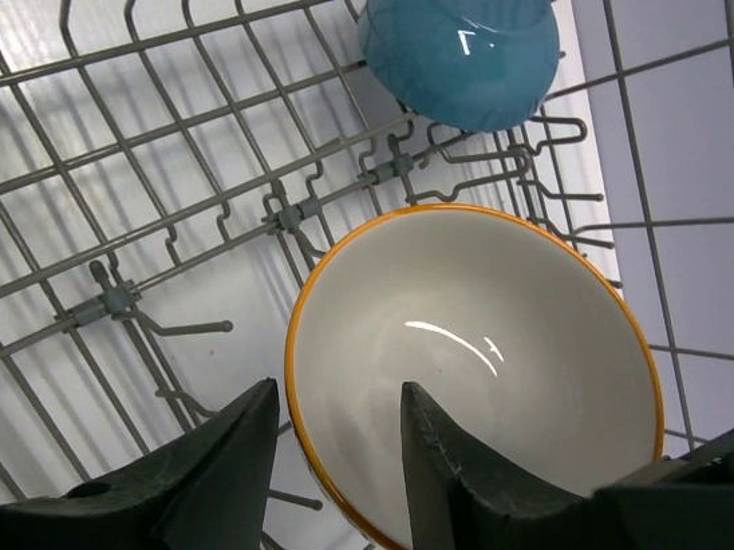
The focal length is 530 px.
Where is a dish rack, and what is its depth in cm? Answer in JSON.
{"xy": [56, 206], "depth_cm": 26.3}
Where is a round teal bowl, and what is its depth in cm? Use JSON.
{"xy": [470, 63], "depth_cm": 26.0}
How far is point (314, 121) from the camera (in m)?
0.335
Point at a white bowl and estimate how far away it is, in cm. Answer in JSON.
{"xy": [458, 300], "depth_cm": 19.0}
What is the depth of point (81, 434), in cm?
27.8
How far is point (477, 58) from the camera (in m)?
0.259
